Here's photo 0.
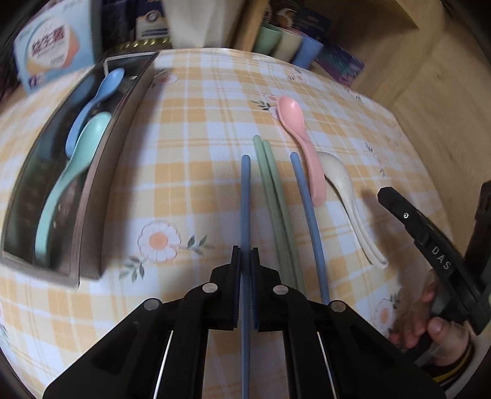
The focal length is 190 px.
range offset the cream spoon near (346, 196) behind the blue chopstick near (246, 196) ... 23mm
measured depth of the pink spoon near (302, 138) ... 187mm
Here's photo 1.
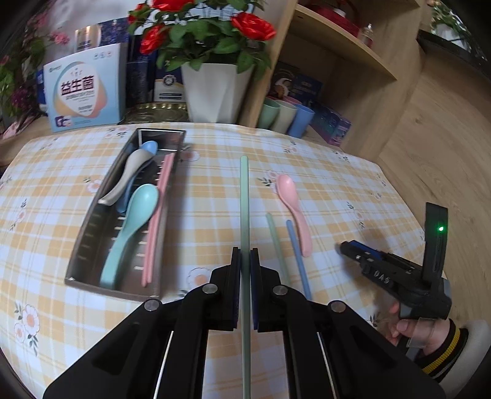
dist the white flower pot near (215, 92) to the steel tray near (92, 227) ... 352mm
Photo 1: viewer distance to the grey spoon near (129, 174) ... 225mm
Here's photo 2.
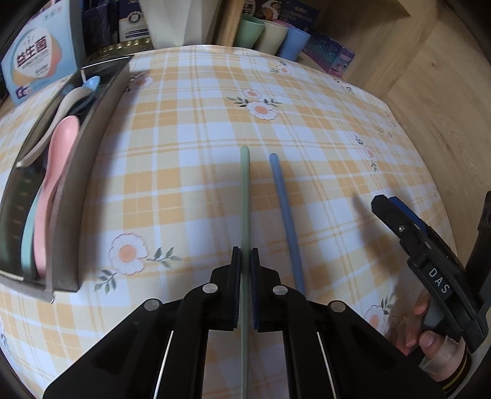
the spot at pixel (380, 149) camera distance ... 264mm
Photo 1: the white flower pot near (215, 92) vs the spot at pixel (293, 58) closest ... the white flower pot near (215, 92)
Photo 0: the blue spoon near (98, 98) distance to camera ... 153mm
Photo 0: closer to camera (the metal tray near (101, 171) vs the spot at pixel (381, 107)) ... the metal tray near (101, 171)
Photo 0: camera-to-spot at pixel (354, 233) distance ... 168mm
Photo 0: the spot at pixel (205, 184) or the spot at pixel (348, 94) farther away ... the spot at pixel (348, 94)
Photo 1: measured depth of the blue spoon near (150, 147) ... 286mm
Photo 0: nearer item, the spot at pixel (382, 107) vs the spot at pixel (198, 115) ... the spot at pixel (198, 115)
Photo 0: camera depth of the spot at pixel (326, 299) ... 128mm
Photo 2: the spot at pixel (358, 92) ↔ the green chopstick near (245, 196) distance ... 493mm
